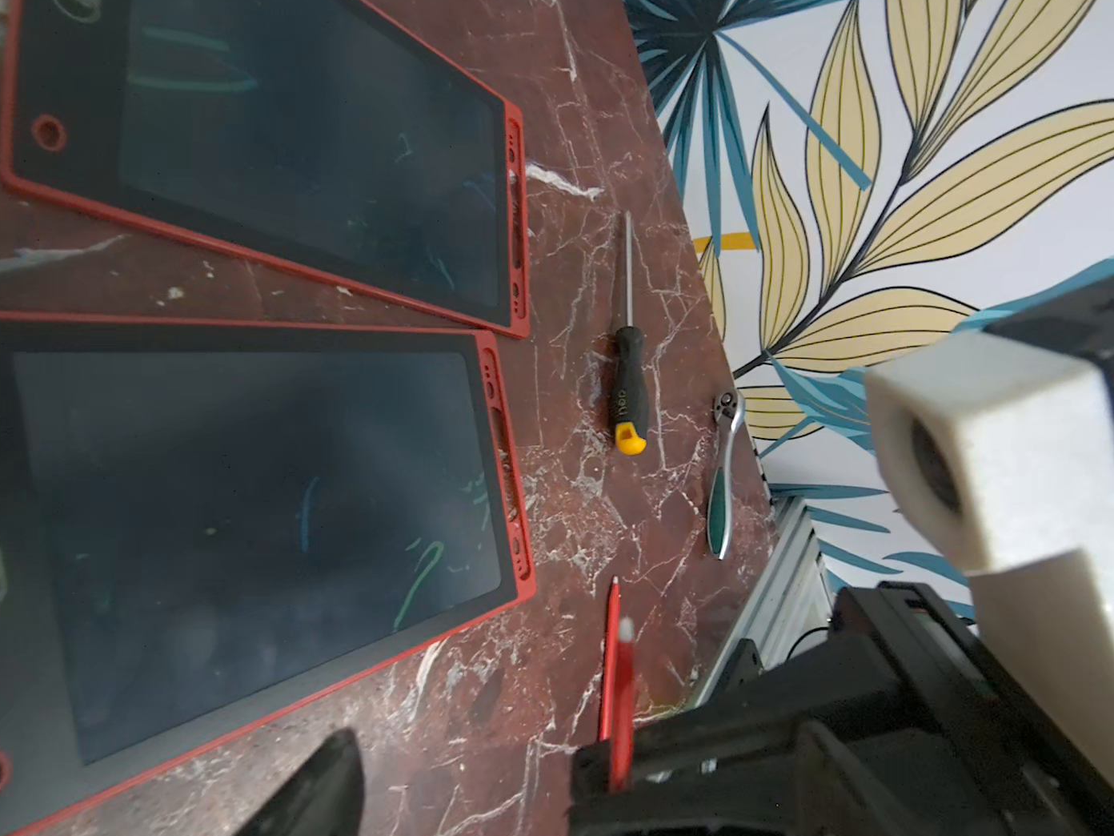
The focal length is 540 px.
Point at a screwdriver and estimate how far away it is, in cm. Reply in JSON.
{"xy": [627, 399], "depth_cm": 37.4}
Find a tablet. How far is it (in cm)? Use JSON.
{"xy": [190, 516], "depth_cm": 19.3}
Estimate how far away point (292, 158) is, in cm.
23.6
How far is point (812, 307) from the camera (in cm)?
54.9
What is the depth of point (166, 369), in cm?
19.3
